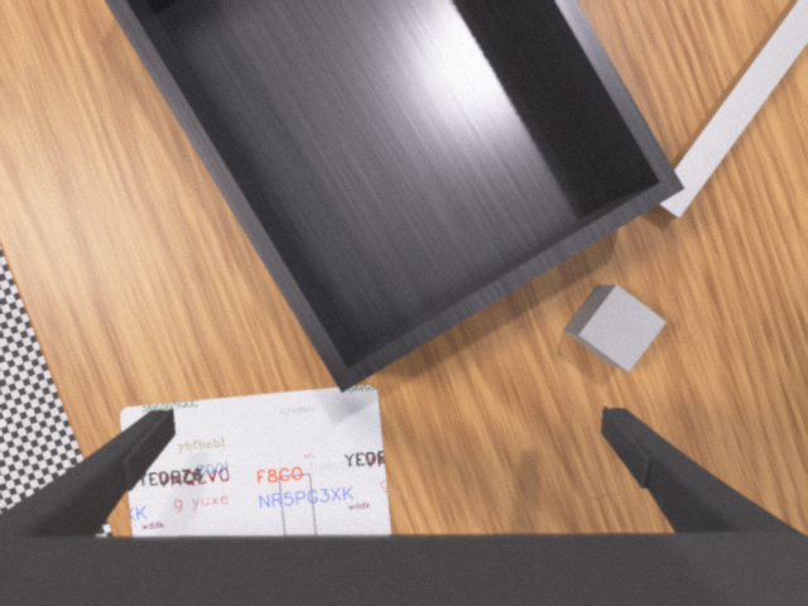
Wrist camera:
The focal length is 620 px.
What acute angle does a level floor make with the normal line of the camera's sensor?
approx. 88 deg

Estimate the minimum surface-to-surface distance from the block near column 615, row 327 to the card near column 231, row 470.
approx. 6.5 cm

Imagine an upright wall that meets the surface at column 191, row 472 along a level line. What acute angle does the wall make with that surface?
approx. 90 deg

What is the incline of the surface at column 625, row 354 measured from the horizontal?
approx. 0 deg

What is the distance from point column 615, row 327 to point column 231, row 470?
approx. 13.2 cm

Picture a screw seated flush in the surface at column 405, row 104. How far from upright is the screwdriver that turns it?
approx. 0 deg

